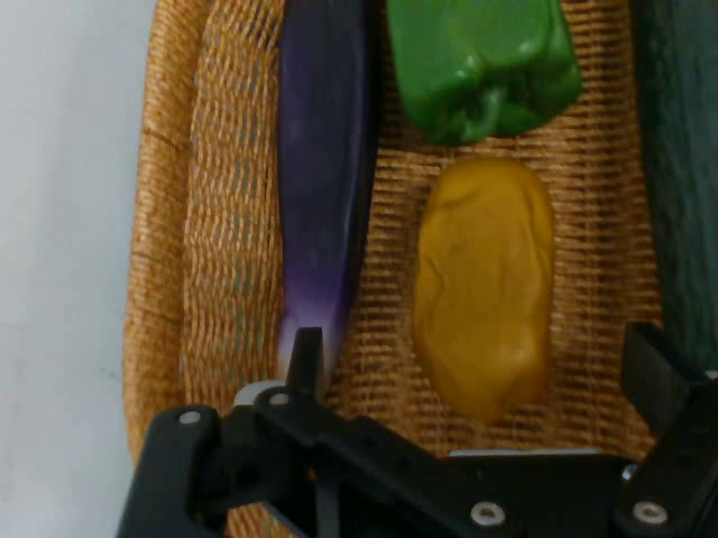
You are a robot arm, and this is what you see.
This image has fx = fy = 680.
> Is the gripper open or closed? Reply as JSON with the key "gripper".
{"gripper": "open"}
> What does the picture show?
A black gripper is positioned over a woven basket holding a long purple eggplant, a green bell pepper and a lumpy yellow-brown item.
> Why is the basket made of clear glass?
It isn't; it's woven wicker.
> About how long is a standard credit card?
A standard credit card is about 8.6 centimetres long.
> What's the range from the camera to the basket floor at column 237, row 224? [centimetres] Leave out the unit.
27.2
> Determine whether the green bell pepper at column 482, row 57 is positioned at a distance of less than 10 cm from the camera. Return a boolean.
False
